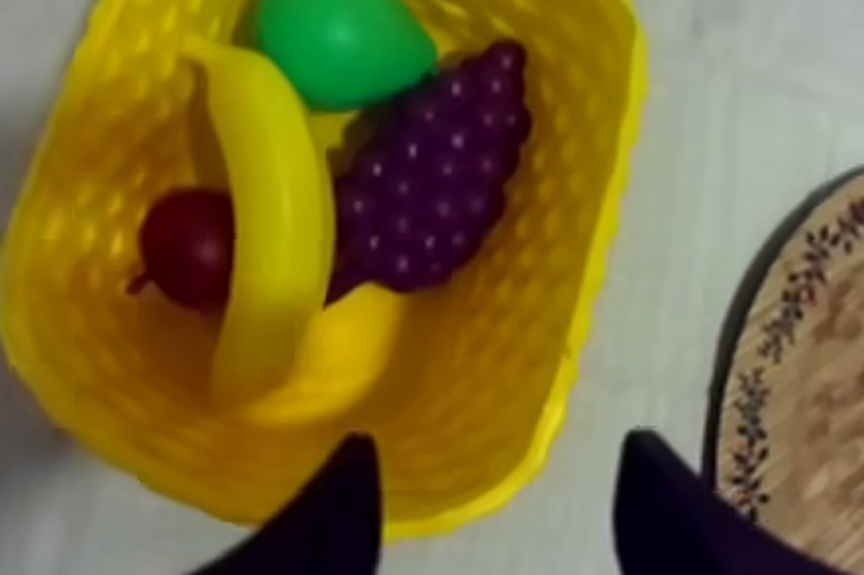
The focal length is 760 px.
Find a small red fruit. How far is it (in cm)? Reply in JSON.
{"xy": [187, 246], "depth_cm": 27.8}
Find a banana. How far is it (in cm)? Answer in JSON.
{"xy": [277, 236], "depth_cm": 25.7}
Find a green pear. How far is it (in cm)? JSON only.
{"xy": [338, 28], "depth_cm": 28.8}
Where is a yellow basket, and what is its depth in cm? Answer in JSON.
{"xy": [609, 216], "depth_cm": 25.3}
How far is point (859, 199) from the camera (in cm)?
38.0
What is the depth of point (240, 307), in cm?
26.1
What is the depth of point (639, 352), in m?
0.362
